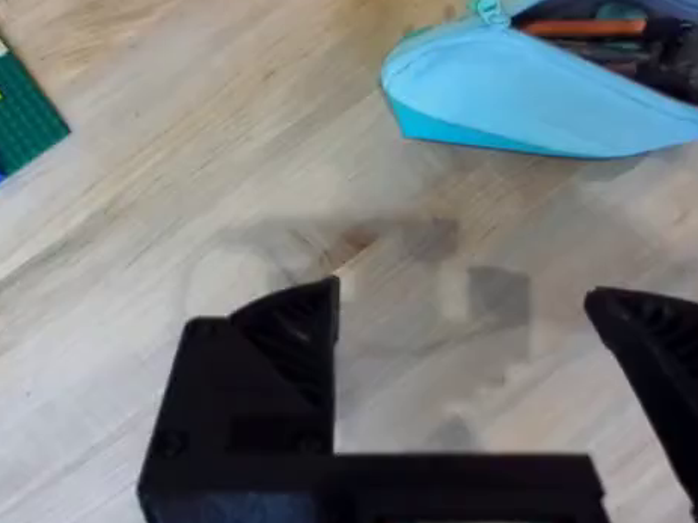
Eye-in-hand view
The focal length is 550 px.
What is the true 3D distance from point column 210, row 192 to the bag at column 557, row 94 (cm)?
Answer: Approx. 24.7 centimetres
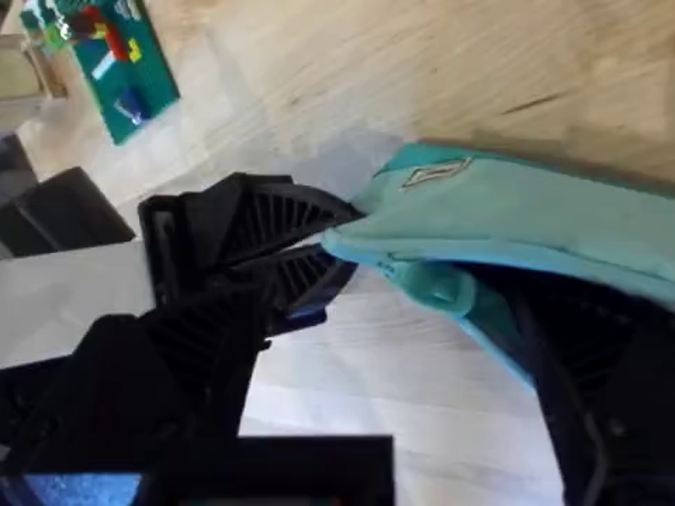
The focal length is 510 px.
What is the true 3D distance from the little tag at column 432, row 172 to point column 671, row 72 (cm)?
Answer: Approx. 11.1 centimetres
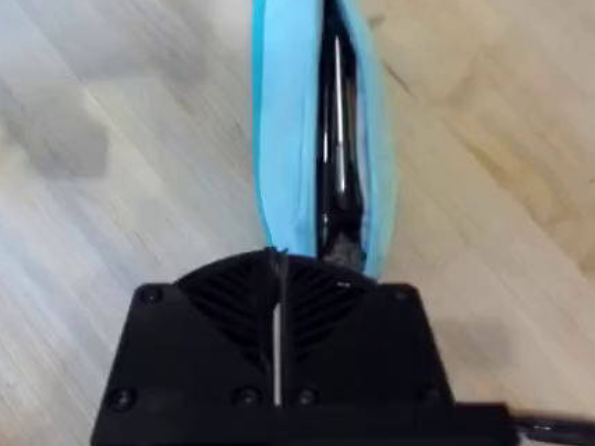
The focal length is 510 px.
What is the true 3D distance from the thin dark stick at column 558, row 429 to the bag at column 280, row 99 (cm)?
Answer: Approx. 27.3 centimetres
